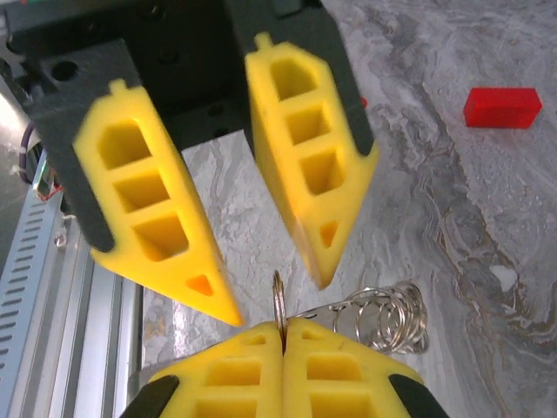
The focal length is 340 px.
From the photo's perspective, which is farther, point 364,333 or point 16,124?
point 16,124

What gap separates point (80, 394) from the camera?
0.251 metres

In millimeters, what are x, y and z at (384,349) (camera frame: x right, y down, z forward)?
(75, 100, 242)

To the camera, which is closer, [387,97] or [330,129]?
[330,129]

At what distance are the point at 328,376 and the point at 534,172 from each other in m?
0.345

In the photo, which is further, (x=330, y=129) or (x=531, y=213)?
(x=531, y=213)

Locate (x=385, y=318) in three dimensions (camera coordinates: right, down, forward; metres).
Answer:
(0.080, 0.082, 0.255)

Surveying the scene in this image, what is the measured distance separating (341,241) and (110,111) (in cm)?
6.5

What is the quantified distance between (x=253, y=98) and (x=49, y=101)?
0.049 m

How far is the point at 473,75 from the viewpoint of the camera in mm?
408

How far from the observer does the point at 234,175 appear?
0.356m

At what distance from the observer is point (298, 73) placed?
0.291ft

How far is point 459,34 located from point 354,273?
388mm

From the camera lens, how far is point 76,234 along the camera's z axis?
13.16 inches

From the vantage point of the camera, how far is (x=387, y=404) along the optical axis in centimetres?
5.5

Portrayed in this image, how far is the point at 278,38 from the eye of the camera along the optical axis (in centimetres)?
8.6

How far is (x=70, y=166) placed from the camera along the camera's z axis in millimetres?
78
